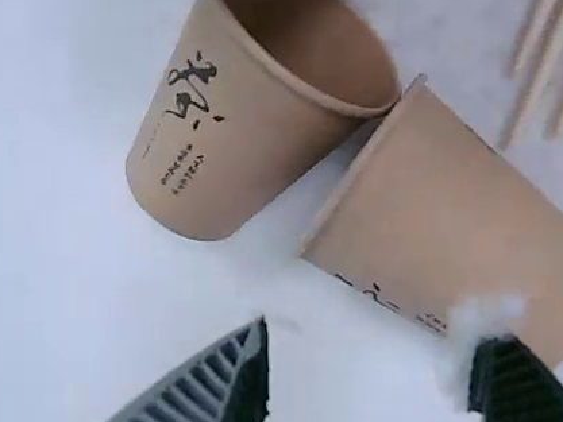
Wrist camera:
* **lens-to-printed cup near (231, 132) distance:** 18.6 centimeters
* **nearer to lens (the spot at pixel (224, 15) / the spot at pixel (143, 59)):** The spot at pixel (224, 15)
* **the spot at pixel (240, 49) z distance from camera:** 16.8 centimeters
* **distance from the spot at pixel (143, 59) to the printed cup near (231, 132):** 10.2 centimeters
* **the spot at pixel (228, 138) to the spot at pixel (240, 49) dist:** 3.0 centimeters
